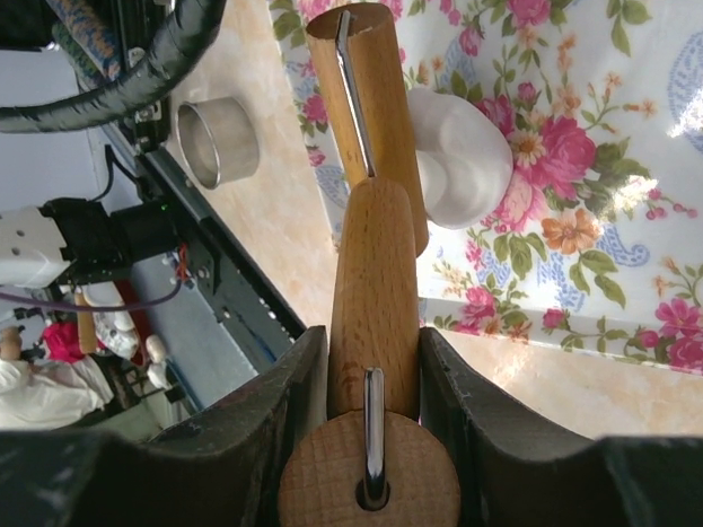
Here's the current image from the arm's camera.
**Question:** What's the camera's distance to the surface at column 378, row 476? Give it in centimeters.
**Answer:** About 7.6 cm.

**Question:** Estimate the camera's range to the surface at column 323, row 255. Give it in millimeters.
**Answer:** The surface at column 323, row 255 sits about 374 mm away.

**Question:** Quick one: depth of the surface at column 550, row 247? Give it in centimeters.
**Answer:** About 21.1 cm from the camera.

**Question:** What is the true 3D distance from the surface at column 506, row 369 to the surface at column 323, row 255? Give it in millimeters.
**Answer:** About 167 mm apart.

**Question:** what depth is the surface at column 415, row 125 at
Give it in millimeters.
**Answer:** 201 mm.

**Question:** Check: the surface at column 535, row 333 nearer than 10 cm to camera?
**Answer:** no

